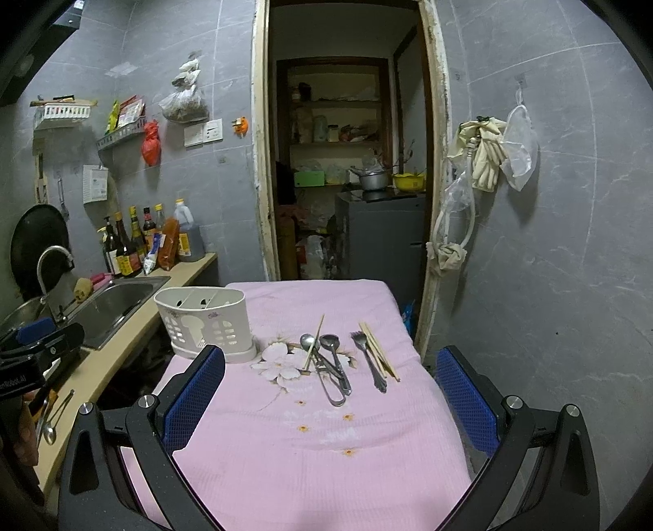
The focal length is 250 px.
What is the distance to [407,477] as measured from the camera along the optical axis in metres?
0.221

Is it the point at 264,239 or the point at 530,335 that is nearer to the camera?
the point at 530,335

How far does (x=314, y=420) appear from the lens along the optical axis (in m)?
0.314

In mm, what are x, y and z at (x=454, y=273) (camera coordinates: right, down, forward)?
(563, -9, 1021)

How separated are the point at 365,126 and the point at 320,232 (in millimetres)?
1037

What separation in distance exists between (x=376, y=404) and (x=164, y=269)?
89.6cm

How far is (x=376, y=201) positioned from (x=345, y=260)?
41.4 cm

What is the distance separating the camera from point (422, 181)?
1342 mm

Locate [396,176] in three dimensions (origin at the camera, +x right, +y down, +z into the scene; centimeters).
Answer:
(40.2, -58.4, 136.1)

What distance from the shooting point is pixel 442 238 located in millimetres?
932

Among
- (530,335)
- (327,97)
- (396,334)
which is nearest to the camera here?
(396,334)

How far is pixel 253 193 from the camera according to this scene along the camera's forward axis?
0.894 meters

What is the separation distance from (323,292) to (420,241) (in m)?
0.950

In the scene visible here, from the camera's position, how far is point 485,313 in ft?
2.660

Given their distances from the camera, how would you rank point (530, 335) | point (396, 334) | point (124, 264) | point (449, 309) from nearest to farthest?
point (396, 334), point (530, 335), point (124, 264), point (449, 309)

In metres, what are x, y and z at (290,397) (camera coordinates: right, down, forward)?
(-0.058, 0.188, 0.352)

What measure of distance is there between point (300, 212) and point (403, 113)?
1.183 metres

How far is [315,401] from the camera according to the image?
0.345 metres

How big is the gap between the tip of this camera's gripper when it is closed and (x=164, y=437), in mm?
93

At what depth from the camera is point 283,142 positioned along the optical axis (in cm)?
187.3

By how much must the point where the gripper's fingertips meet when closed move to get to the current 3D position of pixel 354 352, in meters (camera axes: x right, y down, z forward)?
(0.047, 0.108, 0.325)

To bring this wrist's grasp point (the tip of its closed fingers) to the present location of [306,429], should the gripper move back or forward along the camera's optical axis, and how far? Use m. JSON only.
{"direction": "forward", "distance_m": 0.169}

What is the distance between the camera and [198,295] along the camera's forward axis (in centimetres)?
44.1

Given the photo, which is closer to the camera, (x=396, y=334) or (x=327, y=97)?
(x=396, y=334)

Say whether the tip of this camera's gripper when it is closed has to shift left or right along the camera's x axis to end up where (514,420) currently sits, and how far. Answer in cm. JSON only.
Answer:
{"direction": "right", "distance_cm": 5.7}

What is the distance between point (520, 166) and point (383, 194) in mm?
925

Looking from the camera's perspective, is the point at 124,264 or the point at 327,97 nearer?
the point at 124,264
